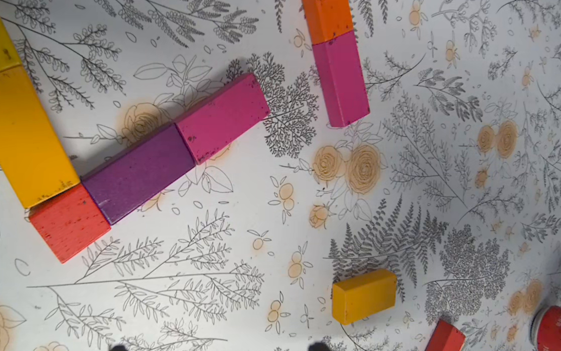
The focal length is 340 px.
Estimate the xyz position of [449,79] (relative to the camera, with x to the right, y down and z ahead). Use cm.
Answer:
(15.4, -8.6, 35.7)

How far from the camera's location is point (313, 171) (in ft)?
0.90

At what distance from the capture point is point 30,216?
0.15 meters

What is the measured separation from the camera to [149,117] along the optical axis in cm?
19.3

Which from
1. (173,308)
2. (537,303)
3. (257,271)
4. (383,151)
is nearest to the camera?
(173,308)

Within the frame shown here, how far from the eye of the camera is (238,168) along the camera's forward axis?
234mm

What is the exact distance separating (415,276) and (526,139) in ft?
0.71

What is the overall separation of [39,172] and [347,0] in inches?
8.89

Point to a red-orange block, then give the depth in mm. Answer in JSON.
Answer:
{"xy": [68, 223], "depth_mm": 160}

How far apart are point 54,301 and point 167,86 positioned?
135 mm

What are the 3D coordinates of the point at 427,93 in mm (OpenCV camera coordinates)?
(129, -71, 341)

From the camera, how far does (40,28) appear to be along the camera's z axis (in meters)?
0.15

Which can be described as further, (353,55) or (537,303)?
(537,303)

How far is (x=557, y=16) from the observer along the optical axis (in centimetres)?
45.6

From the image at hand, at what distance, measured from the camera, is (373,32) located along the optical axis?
0.954 feet

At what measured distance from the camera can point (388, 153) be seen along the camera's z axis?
0.32m

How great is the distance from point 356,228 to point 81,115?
235 millimetres

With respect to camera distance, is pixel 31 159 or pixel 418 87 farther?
pixel 418 87
